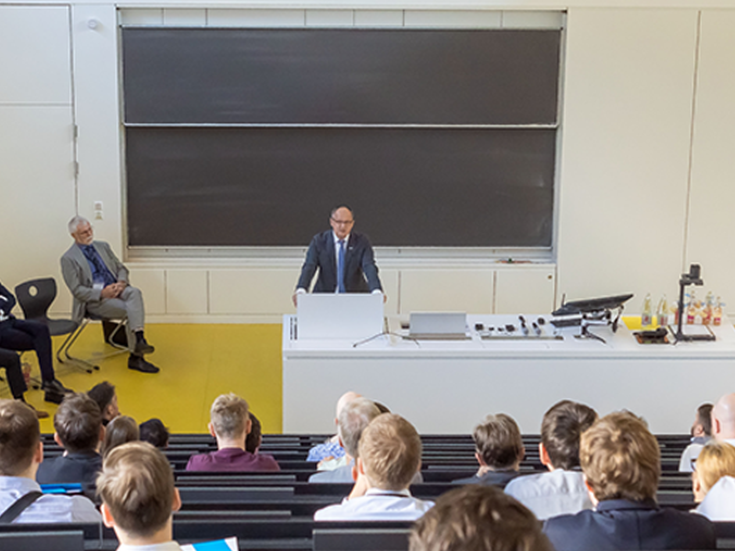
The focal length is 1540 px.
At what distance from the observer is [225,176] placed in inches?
470

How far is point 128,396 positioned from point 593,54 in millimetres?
4312

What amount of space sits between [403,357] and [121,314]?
271cm

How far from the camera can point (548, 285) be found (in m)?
12.1

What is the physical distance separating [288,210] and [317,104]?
2.84ft

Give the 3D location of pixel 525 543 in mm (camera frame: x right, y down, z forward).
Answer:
(278, 471, 2697)

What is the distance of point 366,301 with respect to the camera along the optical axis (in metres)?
9.84

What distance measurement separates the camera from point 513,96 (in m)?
11.8

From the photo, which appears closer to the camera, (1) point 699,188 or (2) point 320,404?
(2) point 320,404

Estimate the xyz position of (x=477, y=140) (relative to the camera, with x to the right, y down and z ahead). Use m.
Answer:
(0.85, -1.04, 11.91)

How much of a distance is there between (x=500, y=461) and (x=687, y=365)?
13.3ft

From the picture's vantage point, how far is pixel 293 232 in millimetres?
12066

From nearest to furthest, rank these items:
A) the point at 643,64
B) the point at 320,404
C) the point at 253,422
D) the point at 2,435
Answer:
the point at 2,435
the point at 253,422
the point at 320,404
the point at 643,64

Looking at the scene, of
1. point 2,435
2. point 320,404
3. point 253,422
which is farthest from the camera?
point 320,404

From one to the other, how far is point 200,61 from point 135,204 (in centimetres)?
125

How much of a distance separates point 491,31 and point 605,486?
7434 mm

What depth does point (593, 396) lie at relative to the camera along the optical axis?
9841 mm

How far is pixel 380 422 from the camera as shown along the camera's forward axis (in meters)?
5.26

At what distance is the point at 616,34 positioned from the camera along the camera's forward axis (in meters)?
11.6

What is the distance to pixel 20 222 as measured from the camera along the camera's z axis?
11.9m

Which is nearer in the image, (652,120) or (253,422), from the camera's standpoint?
(253,422)

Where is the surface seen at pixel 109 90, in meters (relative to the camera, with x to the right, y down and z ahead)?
(-1.97, -1.41, 11.69)

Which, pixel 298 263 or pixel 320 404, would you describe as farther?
pixel 298 263
